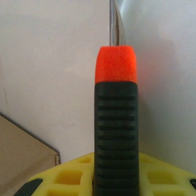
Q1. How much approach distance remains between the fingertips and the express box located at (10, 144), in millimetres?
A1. Around 41 millimetres.

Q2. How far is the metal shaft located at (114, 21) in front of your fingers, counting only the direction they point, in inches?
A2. Around 0.3 inches.

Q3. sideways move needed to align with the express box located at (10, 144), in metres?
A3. 0.092 metres left.

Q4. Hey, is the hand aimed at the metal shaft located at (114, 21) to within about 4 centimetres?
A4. Nope.

